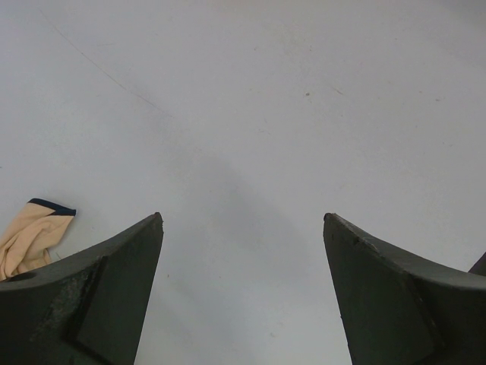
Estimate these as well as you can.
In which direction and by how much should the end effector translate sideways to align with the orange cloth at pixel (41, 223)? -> 21.1 cm to the left, roughly.
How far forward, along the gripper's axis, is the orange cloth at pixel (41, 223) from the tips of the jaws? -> Approx. 8.3 cm.
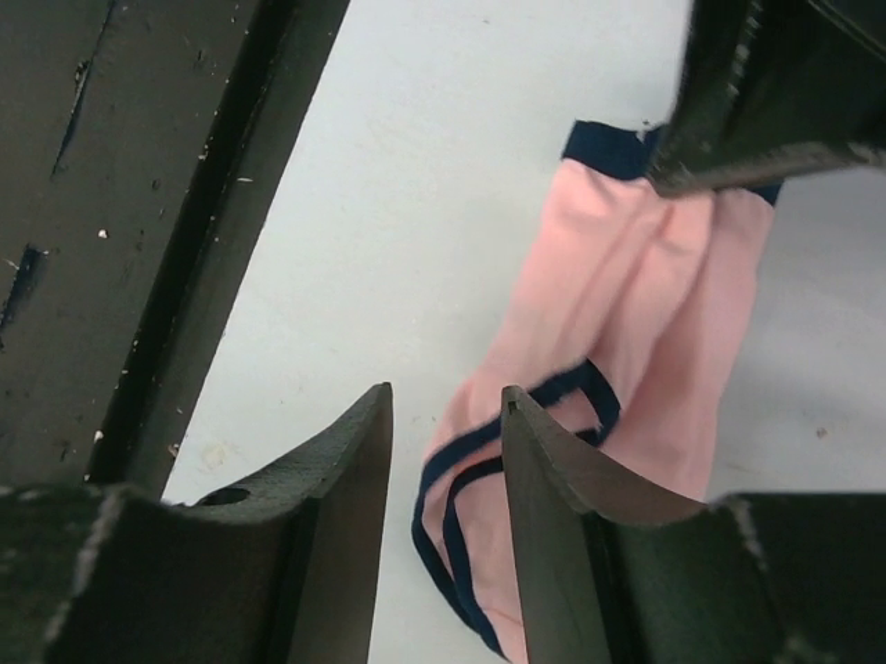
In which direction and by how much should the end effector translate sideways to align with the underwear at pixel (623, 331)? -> 6.8 cm to the right, roughly.
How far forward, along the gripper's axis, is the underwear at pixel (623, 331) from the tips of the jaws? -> Approx. 5.0 cm.
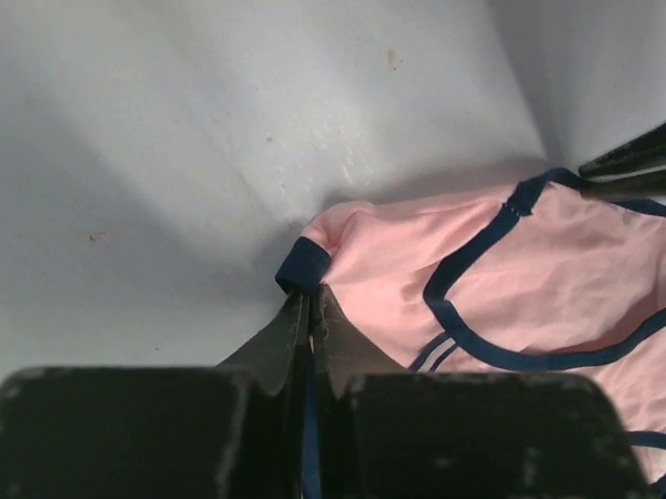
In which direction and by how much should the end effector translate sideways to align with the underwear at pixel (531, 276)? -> 9.5 cm to the right, roughly.
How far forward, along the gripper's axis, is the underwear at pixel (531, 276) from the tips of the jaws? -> Approx. 2.5 cm.
